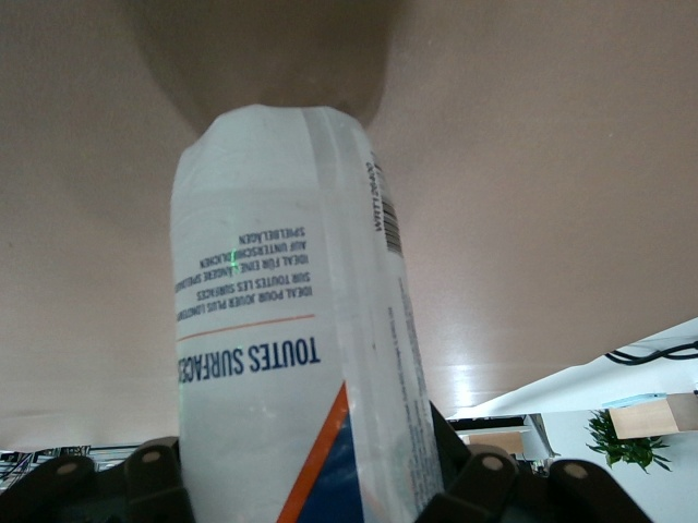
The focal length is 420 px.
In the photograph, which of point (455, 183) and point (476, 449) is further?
point (455, 183)

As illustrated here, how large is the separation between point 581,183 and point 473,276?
104 millimetres

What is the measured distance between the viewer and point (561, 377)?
0.706 m

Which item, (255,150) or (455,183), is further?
(455,183)

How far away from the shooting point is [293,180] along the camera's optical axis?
0.110 meters

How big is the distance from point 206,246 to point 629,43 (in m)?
0.145

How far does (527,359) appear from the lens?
1.787 ft

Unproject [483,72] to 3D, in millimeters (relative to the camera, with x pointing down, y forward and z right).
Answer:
(-65, 141, 44)

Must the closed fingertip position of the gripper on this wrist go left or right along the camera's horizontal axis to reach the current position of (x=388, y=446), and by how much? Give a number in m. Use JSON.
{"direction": "right", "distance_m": 0.019}

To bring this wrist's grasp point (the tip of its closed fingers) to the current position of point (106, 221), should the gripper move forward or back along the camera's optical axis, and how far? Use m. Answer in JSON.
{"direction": "forward", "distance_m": 0.039}

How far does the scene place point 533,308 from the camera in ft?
1.195

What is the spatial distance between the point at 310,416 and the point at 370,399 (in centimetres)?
1.5

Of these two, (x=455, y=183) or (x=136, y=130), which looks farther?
(x=455, y=183)

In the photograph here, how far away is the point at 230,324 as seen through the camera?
10.4cm

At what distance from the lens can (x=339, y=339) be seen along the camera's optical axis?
104 millimetres

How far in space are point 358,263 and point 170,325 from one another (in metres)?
0.275

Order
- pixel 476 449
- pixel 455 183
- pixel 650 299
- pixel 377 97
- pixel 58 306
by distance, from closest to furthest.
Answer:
pixel 476 449 → pixel 377 97 → pixel 455 183 → pixel 58 306 → pixel 650 299

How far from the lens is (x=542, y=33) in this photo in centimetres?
12.9

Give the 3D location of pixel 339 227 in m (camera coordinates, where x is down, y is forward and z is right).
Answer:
(-0.010, 0.110, -0.003)

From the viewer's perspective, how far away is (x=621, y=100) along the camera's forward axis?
0.156 meters

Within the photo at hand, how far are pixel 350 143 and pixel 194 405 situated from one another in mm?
82

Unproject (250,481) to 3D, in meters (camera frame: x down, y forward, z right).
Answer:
(0.049, 0.097, -0.023)

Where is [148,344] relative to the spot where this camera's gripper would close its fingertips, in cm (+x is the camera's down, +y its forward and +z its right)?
(0.9, 21.6, -17.4)

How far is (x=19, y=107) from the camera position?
140 mm

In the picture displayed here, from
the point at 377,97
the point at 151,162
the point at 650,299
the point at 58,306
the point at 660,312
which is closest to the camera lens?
the point at 377,97

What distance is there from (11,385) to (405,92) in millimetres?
560

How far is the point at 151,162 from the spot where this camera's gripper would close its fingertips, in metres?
0.125
